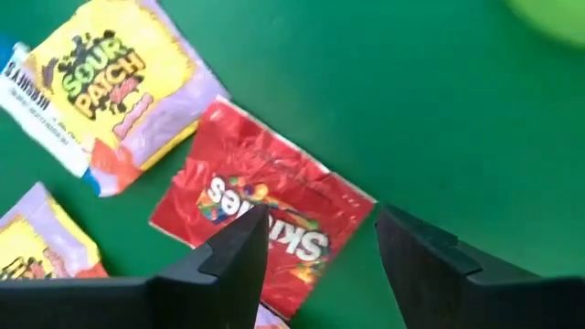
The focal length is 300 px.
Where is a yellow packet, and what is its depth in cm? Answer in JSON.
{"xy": [101, 82], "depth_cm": 13.8}
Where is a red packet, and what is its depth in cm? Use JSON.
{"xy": [260, 166], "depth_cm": 13.2}
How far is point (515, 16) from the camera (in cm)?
10.8
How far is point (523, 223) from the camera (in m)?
0.11
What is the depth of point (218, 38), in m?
0.14
